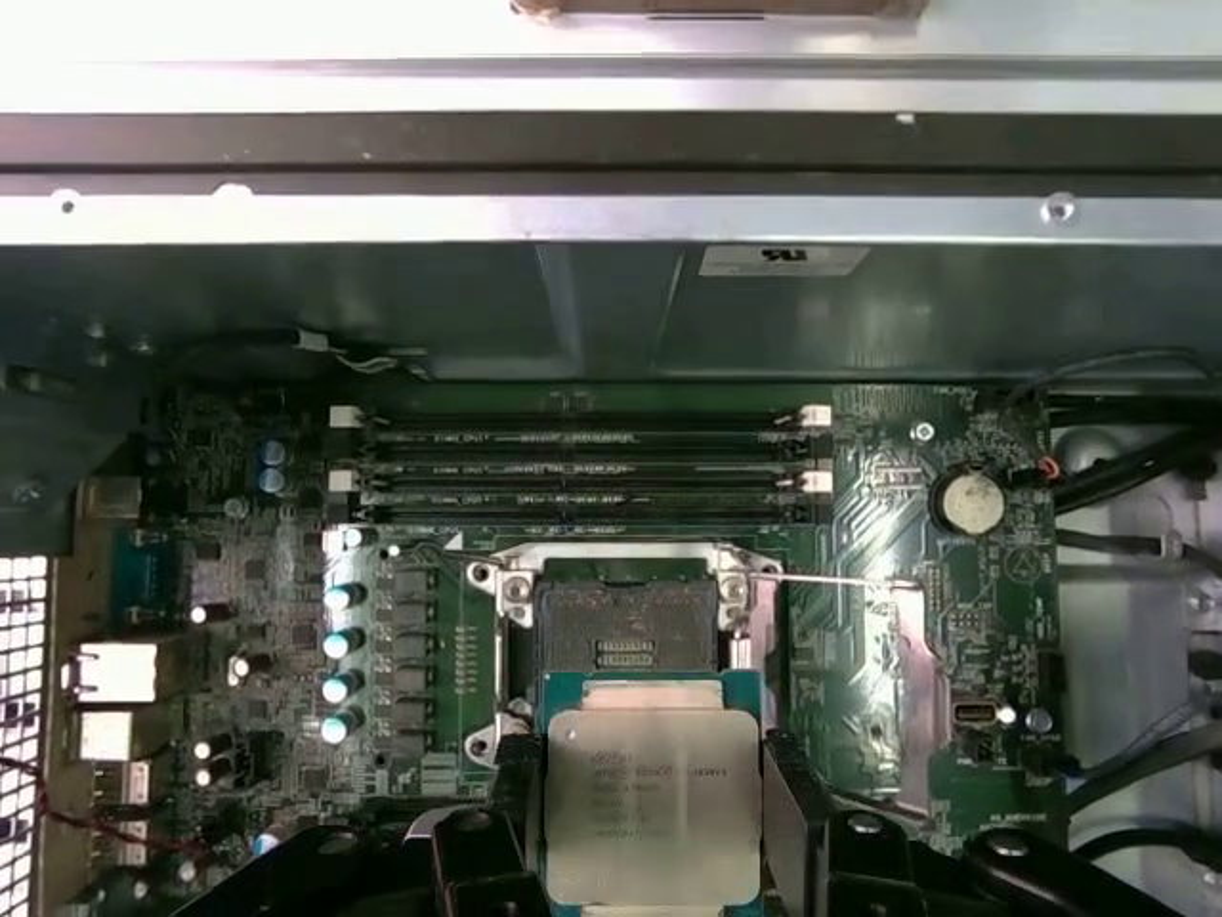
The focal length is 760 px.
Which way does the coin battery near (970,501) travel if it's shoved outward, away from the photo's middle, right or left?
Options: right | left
right
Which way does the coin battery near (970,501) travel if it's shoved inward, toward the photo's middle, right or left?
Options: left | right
left
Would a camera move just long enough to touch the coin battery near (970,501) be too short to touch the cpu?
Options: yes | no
no
